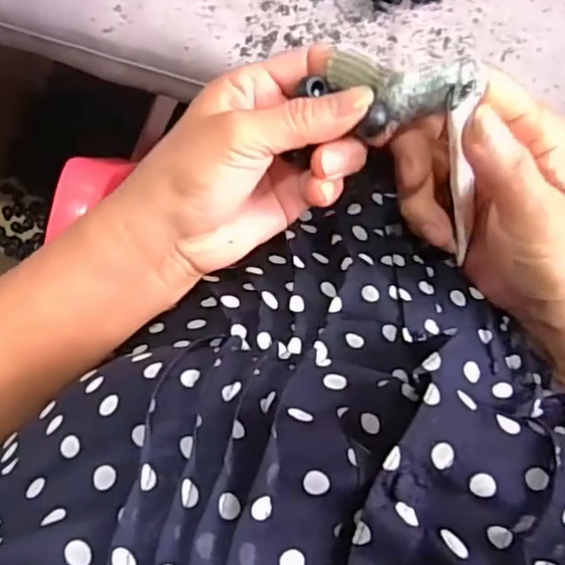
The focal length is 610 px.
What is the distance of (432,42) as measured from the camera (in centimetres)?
33.7

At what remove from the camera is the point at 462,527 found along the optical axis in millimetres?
197

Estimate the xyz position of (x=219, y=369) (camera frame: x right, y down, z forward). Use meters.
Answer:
(-0.024, 0.031, 0.215)

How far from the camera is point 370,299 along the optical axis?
11.18 inches

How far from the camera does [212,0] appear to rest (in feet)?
1.09

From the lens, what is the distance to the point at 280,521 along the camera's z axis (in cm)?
19.4

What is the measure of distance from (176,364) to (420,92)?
0.15 metres

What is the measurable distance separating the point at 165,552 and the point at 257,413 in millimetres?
51

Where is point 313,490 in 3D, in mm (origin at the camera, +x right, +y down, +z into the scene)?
(8, 65, 195)

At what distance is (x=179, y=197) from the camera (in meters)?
0.25

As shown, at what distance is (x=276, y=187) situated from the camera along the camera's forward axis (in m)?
0.29

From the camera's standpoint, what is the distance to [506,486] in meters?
0.20

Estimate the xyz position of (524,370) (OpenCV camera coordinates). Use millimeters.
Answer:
(111, 41, 298)

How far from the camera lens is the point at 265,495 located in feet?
0.63

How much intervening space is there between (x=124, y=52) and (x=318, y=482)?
0.870ft

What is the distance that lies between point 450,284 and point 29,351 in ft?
0.69

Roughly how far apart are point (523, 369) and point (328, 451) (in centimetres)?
13.8
